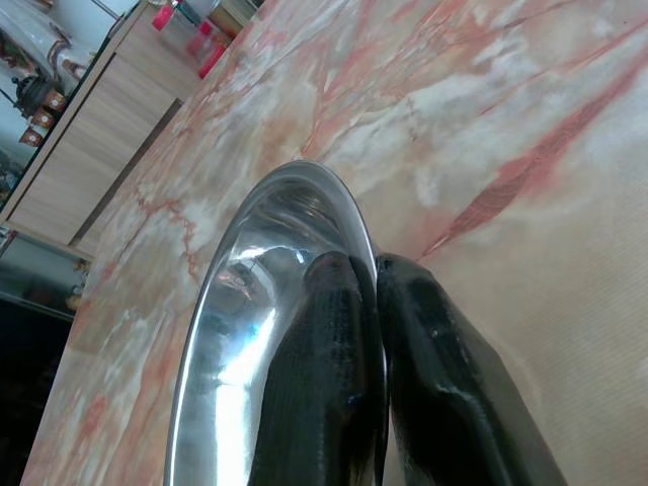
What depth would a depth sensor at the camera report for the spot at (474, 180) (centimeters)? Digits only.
18.2
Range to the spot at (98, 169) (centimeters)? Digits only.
105.3
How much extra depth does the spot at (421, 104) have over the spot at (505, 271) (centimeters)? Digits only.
8.7
